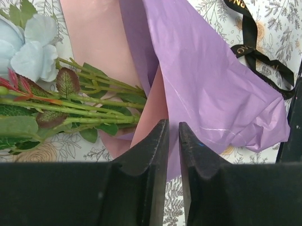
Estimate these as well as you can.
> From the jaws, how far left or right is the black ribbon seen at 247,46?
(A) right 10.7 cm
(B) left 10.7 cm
A
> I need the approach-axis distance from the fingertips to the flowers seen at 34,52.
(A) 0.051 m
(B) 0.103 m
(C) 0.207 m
A
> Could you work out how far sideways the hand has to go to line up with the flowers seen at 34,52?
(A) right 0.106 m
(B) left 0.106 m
B
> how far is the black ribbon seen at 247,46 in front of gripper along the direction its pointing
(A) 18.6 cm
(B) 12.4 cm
A
